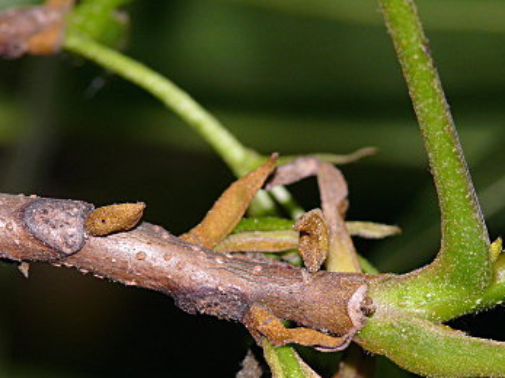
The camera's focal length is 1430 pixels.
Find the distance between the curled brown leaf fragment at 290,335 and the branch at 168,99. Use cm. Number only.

3.8

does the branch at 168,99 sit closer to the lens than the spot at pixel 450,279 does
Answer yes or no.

No.

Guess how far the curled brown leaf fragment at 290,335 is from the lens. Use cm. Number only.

11.2

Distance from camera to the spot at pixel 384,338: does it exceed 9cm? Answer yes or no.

Yes.

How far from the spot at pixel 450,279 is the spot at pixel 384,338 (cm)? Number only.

0.7

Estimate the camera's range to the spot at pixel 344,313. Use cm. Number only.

11.4

